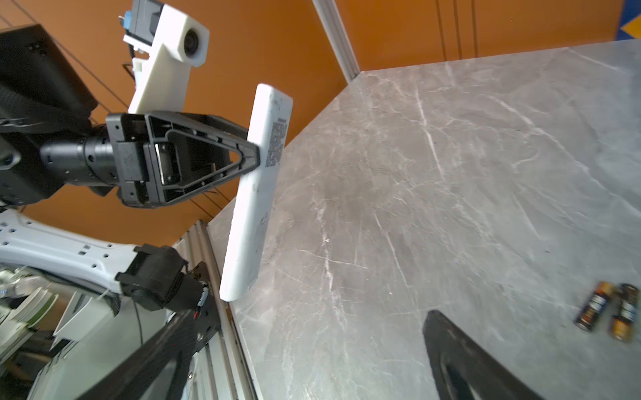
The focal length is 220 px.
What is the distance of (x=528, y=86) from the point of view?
37.3 centimetres

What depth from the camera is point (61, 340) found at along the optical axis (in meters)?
0.677

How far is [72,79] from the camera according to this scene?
0.187 metres

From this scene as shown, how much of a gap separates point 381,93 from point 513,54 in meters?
0.271

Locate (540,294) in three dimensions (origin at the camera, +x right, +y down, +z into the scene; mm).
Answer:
(216, 90, 213)

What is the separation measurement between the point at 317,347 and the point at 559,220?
0.307m

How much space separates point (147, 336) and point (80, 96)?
49.3cm

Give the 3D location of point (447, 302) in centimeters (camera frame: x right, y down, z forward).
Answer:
(14.8, 11.2, 24.6)

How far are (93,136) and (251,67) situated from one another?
22.46 inches

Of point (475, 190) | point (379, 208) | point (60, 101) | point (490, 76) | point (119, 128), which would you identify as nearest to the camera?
point (119, 128)

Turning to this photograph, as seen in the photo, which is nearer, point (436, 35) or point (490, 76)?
point (490, 76)

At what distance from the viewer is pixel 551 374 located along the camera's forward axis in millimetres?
181

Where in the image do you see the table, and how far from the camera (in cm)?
(451, 174), 34.5 cm

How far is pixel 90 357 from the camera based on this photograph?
1.805ft

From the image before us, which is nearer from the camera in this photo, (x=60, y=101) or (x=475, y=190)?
(x=60, y=101)

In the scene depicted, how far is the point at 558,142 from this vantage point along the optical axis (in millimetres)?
292

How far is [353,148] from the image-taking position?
0.524 meters

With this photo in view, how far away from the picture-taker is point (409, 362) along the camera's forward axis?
0.232 m
